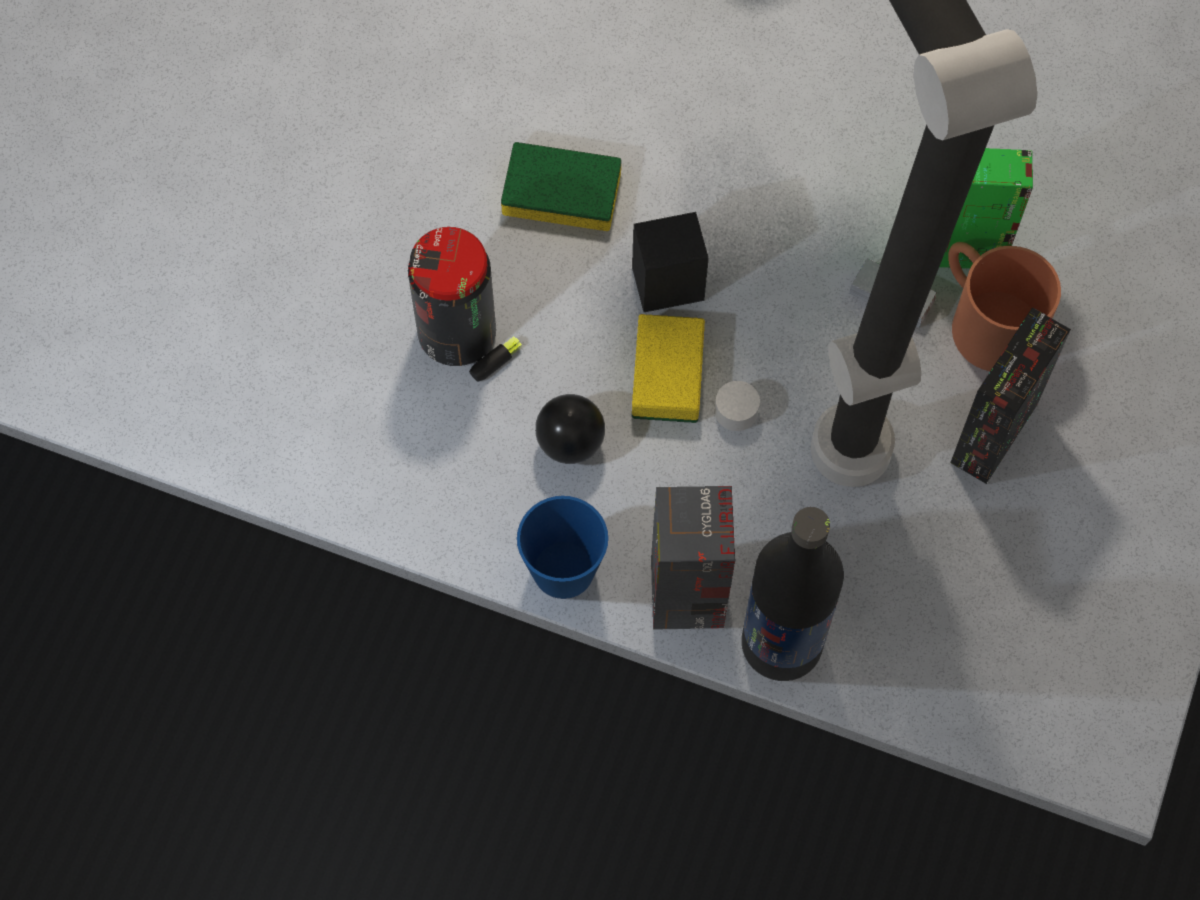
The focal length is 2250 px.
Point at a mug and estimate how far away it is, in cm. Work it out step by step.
Position in the image: (999, 298)
Edges: (957, 307), (1058, 302)
Size in pixels = √((1058 − 957)² + (307 − 302)²) = 101 px
Actual size ≈ 10.0 cm
Depth = focal length × actual size / size in pixels = 2250 × 10.0 / 101 = 222.8 cm
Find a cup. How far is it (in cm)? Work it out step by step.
Position in the image: (562, 544)
Edges: (538, 586), (581, 500)
Size in pixels = √((581 − 538)² + (586 − 500)²) = 96 px
Actual size ≈ 8.9 cm
Depth = focal length × actual size / size in pixels = 2250 × 8.9 / 96 = 208.6 cm
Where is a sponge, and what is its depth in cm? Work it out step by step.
Position in the image: (561, 186)
Edges: (506, 178), (616, 194)
Size in pixels = √((616 − 506)² + (194 − 178)²) = 111 px
Actual size ≈ 11.1 cm
Depth = focal length × actual size / size in pixels = 2250 × 11.1 / 111 = 225.0 cm
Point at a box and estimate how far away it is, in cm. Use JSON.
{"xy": [1009, 395], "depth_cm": 200.0}
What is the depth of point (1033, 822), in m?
2.641
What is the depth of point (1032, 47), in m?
2.341
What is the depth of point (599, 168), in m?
2.250
